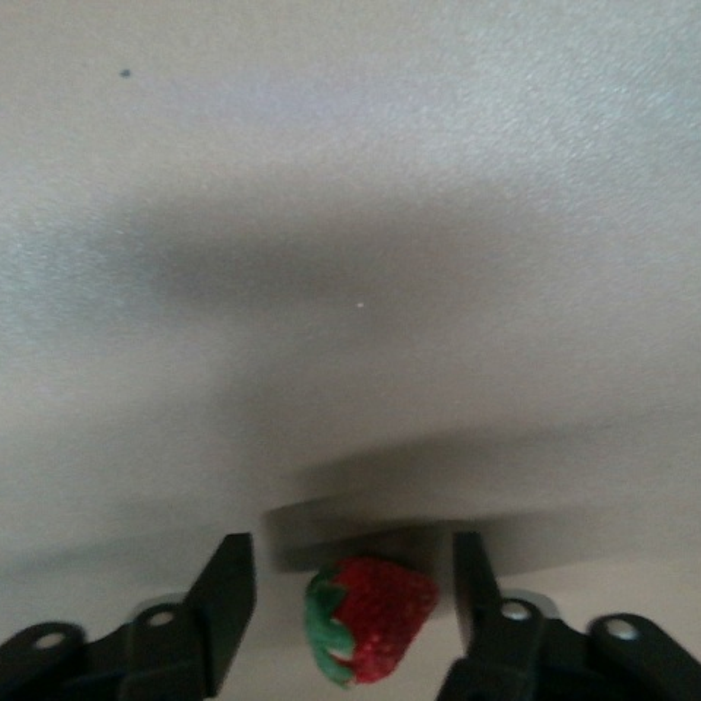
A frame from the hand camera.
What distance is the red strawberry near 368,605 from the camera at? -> That's 0.148m.
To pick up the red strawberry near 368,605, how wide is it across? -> Probably around 0.031m.
